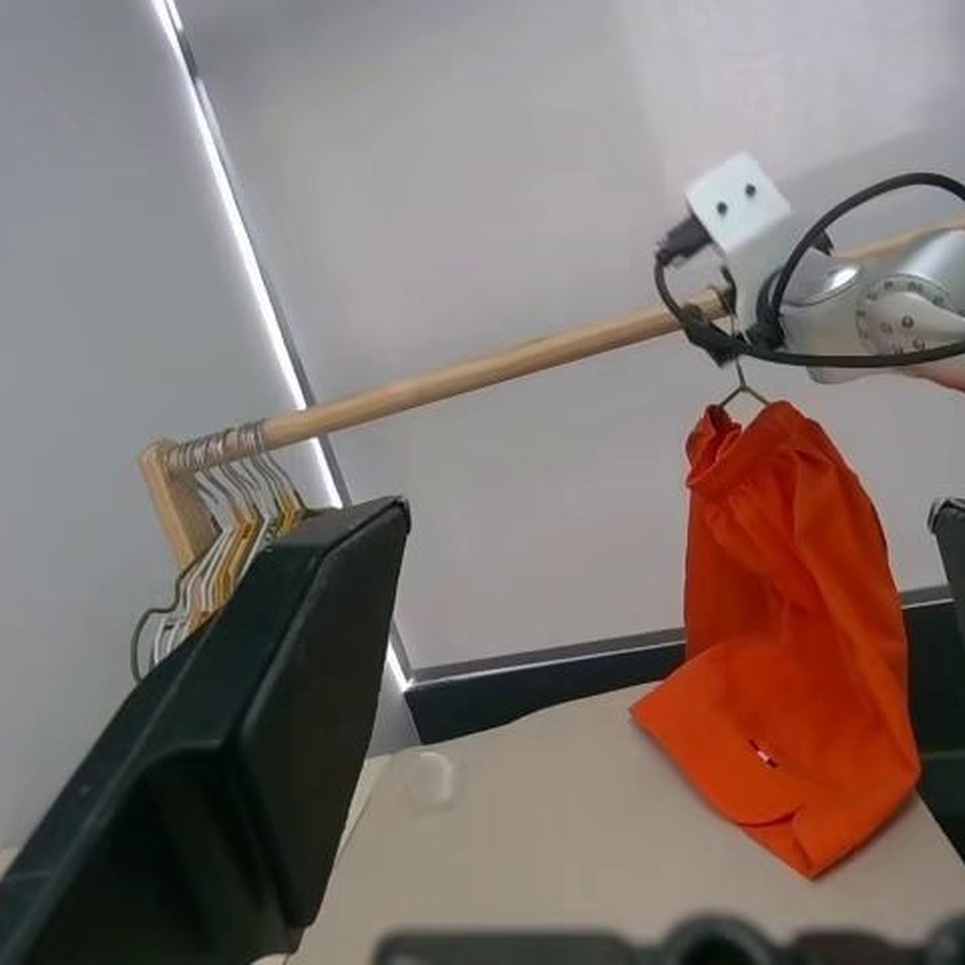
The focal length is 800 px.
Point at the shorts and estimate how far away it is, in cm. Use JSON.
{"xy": [799, 604], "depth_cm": 58.7}
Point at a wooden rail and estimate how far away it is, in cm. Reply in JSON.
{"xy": [537, 366], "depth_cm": 67.1}
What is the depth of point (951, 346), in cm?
34.5
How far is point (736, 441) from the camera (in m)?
0.567
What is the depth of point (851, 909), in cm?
39.6
